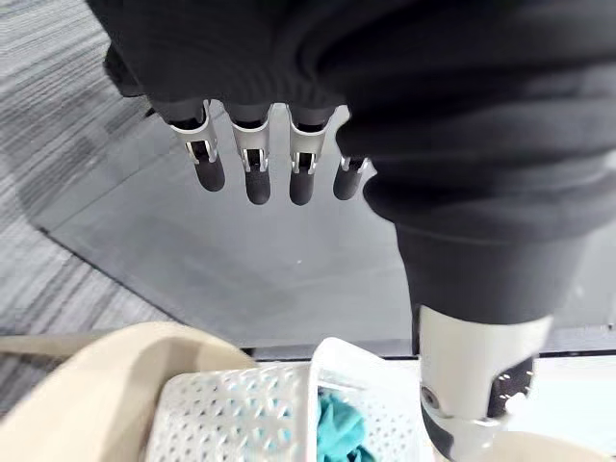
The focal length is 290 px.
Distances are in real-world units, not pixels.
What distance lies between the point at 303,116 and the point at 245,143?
0.146ft

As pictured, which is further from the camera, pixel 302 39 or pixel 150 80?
pixel 150 80

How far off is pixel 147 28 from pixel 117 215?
617mm

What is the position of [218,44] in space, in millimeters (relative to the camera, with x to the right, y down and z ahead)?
(-21, -44, 65)

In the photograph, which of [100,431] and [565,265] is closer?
[565,265]

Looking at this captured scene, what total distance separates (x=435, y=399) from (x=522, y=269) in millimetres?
68

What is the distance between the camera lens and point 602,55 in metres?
0.04

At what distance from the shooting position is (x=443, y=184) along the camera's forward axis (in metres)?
0.06

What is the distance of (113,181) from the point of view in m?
0.51

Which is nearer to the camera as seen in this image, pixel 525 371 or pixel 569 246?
pixel 569 246

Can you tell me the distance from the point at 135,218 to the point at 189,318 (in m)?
0.34

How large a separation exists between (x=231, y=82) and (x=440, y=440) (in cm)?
15.0

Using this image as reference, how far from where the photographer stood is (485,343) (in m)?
0.09

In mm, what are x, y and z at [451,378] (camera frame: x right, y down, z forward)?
(46, 46, 98)

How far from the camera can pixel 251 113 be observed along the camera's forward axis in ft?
0.42

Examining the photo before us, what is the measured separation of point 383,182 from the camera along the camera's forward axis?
73 mm

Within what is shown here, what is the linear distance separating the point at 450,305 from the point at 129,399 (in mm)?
191

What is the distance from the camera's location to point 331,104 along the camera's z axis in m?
0.08

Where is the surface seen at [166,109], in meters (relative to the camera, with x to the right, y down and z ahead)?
(-0.050, -0.045, 0.099)

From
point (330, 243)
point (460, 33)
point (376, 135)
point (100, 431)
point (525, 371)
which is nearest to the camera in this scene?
point (460, 33)

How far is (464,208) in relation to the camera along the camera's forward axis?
0.06 m

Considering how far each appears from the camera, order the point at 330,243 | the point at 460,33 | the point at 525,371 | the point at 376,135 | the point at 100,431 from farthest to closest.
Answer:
the point at 330,243 > the point at 100,431 > the point at 525,371 > the point at 376,135 > the point at 460,33

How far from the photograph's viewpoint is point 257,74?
0.236 feet
